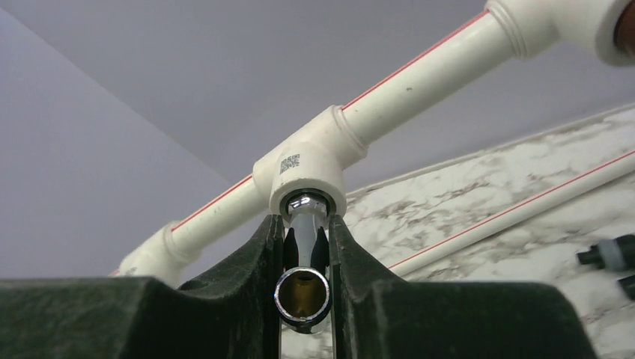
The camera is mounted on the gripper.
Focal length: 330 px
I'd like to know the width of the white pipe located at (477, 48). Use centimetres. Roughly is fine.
2cm.
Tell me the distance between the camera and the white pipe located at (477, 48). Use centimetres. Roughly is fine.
14cm.
